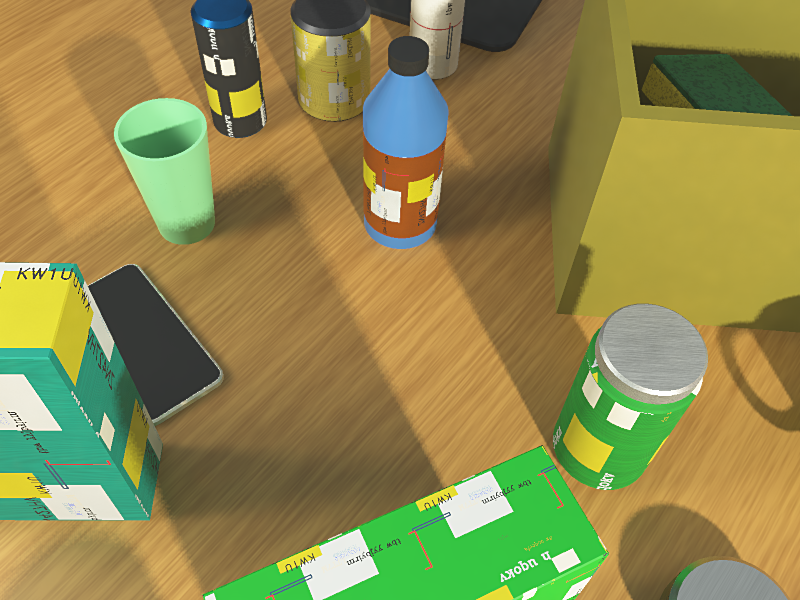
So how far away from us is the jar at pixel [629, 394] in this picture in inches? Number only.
19.3
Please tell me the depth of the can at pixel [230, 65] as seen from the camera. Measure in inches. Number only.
28.5
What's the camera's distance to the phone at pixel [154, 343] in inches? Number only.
25.6
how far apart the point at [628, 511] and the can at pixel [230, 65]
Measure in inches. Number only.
19.7
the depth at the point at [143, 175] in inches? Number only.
25.2
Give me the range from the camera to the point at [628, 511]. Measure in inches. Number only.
23.3
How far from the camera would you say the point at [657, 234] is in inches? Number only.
23.6
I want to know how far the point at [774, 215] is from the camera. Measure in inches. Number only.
22.6
